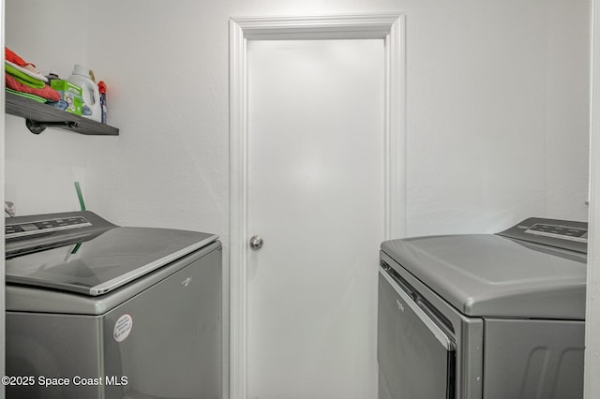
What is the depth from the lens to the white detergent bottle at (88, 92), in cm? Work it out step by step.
Edges: (75, 64), (99, 122)
True span across the view ≈ 27.8 cm
Apparent span = √((99 − 75)² + (122 − 64)²) = 63 px
Focal length ≈ 320 px
Distance = focal length × true span / apparent span = 320 × 27.8 / 63 = 141.2 cm
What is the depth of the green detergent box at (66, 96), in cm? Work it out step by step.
Edges: (51, 79), (81, 115)
True span across the view ≈ 18.9 cm
Apparent span = √((81 − 51)² + (115 − 79)²) = 47 px
Distance = focal length × true span / apparent span = 320 × 18.9 / 47 = 128.7 cm
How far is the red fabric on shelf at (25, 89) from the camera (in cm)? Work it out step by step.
Edges: (5, 80), (60, 97)
True span across the view ≈ 19.1 cm
Apparent span = √((60 − 5)² + (97 − 80)²) = 58 px
Distance = focal length × true span / apparent span = 320 × 19.1 / 58 = 105.4 cm
